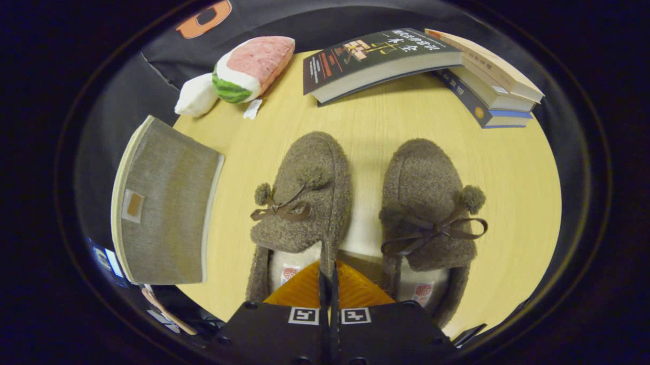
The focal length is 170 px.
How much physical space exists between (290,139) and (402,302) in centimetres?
25.8

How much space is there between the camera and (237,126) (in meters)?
0.303

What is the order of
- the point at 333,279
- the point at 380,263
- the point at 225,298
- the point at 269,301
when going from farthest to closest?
1. the point at 225,298
2. the point at 380,263
3. the point at 333,279
4. the point at 269,301

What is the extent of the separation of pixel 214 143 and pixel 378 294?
1.287 ft

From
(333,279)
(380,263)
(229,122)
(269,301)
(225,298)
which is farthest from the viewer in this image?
(229,122)

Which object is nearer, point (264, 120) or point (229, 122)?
point (264, 120)

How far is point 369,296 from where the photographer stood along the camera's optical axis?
79 millimetres

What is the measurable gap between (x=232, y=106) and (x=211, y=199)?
0.884ft

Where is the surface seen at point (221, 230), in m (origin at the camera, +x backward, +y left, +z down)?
(-0.226, 0.166, 0.085)

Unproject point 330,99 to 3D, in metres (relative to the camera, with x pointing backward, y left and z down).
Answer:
(-0.249, -0.008, -0.155)

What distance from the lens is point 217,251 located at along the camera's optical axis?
0.714ft

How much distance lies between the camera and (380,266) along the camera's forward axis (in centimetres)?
15.8

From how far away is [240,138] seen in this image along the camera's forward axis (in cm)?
28.5

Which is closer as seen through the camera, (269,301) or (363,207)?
(269,301)

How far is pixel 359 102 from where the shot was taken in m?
0.247

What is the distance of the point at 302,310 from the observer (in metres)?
0.060

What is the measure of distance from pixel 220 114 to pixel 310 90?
276 mm

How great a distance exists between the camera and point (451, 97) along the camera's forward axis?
20.6 cm

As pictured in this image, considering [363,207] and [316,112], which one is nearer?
[363,207]

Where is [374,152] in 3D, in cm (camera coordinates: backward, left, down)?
(-21.0, -6.2, -4.4)

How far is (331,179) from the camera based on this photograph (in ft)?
0.494

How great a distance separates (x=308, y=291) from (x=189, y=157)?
258 millimetres

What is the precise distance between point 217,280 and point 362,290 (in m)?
0.267
